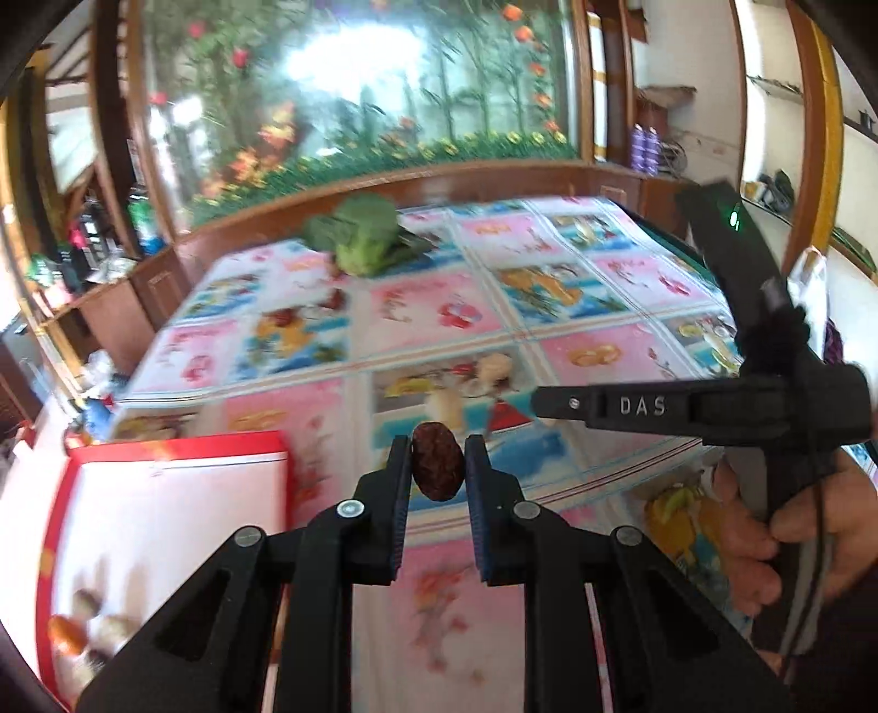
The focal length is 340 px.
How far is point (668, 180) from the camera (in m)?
1.071
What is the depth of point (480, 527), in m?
0.077
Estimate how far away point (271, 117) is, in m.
0.895
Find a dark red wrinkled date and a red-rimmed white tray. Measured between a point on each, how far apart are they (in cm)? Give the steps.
Dark red wrinkled date: pixel (437, 456), depth: about 11.4 cm
Red-rimmed white tray: pixel (169, 511), depth: about 17.2 cm
Difference in the image plane: about 21.1 cm
Depth difference = 17.2 - 11.4 = 5.8 cm
Total distance = sqrt(difference in the image plane^2 + depth difference^2) = sqrt(21.1^2 + 5.8^2) = 21.9 cm
